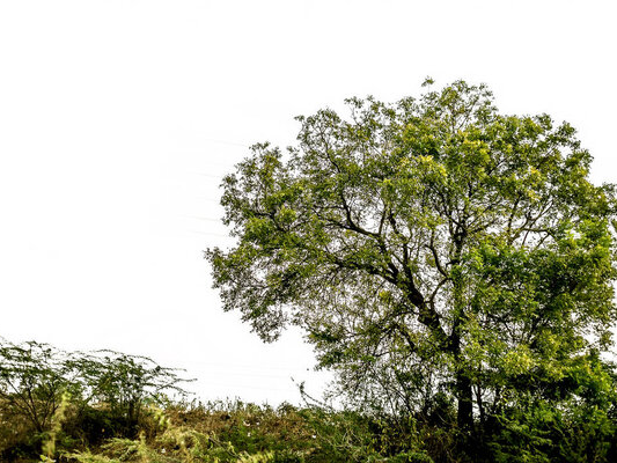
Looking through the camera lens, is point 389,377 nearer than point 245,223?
Yes

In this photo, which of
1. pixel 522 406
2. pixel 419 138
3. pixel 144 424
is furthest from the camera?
pixel 419 138

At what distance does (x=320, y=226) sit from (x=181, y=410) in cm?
587

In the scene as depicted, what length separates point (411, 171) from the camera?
9.14 m

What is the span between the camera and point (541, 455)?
575 cm

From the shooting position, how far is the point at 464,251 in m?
9.83

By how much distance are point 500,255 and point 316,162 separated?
557cm

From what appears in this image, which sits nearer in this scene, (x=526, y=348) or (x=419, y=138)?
(x=526, y=348)

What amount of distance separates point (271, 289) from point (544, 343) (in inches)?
265

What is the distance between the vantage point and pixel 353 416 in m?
8.21

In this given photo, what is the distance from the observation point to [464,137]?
9807 millimetres

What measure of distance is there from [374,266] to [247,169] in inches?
176

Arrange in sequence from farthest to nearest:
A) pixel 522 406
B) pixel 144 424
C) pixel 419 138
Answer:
pixel 419 138 > pixel 144 424 > pixel 522 406

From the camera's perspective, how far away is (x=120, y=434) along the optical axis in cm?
802

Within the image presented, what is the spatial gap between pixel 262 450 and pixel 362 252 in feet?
15.8

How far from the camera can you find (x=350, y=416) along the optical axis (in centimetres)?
817

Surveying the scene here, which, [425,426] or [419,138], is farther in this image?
[419,138]

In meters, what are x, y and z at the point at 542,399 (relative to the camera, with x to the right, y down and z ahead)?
(3.98, 2.87, 7.23)

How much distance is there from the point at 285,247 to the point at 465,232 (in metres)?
4.48

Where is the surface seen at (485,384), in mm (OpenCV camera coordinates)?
(3291, 2851, 7873)

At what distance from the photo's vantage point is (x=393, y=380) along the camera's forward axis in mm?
8685

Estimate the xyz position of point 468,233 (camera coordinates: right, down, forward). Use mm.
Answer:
(4050, 43, 10736)

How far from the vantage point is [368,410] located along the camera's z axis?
8.45m
